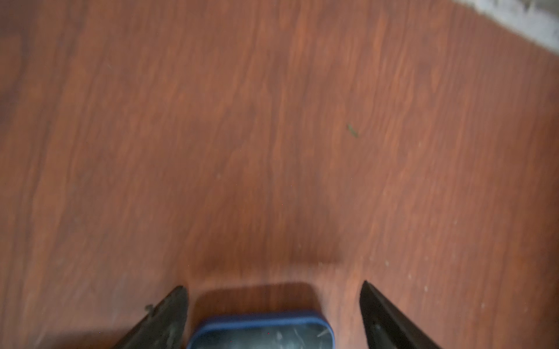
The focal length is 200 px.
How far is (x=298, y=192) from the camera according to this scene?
0.112m

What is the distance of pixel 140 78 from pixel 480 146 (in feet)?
0.710

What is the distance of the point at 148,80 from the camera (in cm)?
10.1

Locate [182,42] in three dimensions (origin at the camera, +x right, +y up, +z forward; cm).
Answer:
(-4.9, 6.8, 10.4)

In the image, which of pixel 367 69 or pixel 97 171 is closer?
pixel 97 171

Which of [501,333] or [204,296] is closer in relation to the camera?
[204,296]

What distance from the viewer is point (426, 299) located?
4.88 inches

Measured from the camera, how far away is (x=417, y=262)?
0.124m

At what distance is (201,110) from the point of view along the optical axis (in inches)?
4.12

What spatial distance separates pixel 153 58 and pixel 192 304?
0.122 metres

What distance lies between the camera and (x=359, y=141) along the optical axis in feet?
0.394

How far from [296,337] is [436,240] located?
0.347ft

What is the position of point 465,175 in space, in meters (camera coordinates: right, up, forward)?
(0.130, 0.002, 0.133)

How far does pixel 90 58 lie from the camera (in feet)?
0.316

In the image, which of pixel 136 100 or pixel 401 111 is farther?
pixel 401 111

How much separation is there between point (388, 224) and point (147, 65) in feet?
0.526

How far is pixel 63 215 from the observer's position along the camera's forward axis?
0.304 ft
